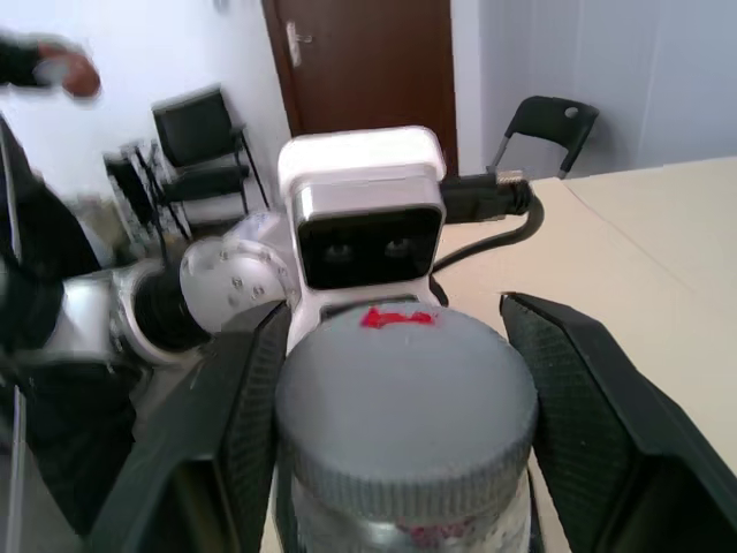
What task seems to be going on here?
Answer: A robot gripper is gripping a lidded container.
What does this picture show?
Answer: A black gripper holds a container with a round grey lid marked with red, with a white robot arm, a light-coloured table, black chairs and a brown door in the background.
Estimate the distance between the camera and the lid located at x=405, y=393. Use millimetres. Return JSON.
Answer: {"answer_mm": 76}
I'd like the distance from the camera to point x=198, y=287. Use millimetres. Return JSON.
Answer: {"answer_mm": 243}
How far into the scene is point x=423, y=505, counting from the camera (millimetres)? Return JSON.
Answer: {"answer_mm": 65}
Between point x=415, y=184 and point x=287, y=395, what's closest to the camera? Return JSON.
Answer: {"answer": "point x=287, y=395"}
